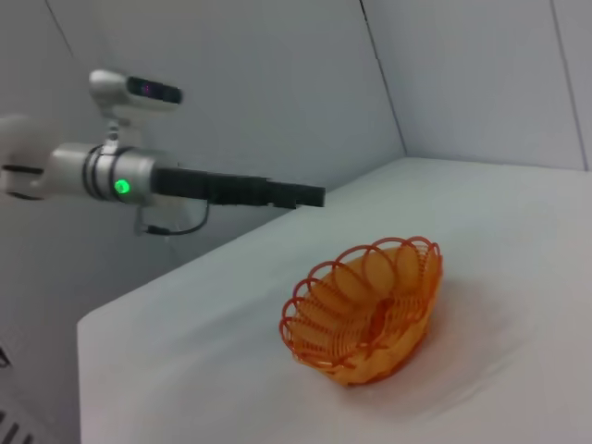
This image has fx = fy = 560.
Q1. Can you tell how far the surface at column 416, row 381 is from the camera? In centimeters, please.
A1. The depth of the surface at column 416, row 381 is 40 centimeters.

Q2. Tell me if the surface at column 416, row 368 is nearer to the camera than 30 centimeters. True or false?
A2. False

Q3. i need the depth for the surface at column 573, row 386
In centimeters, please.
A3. The surface at column 573, row 386 appears at a camera distance of 34 centimeters.

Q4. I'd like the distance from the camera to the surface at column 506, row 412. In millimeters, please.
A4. The surface at column 506, row 412 is at a depth of 345 millimeters.

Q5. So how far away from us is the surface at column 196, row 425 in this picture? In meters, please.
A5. The surface at column 196, row 425 lies at roughly 0.46 meters from the camera.

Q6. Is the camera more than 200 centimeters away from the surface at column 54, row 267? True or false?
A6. False

